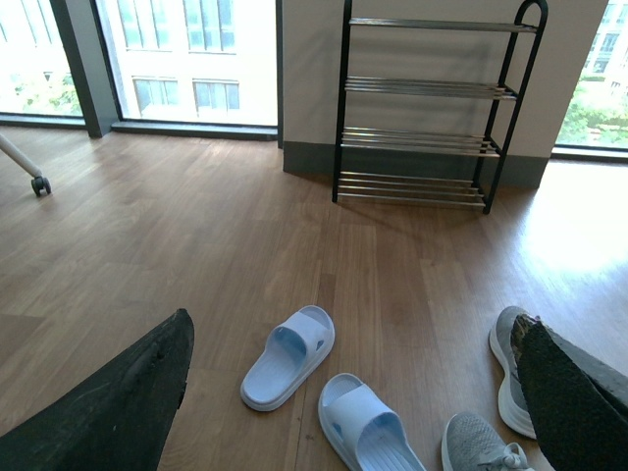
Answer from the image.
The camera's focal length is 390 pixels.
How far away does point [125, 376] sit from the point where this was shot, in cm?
7.3 cm

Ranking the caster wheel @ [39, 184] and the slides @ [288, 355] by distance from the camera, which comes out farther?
the caster wheel

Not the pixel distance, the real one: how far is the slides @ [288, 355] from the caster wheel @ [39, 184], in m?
1.125 m

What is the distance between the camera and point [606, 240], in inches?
40.0 in

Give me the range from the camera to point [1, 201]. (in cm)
125.1 cm

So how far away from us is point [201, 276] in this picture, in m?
0.912 m

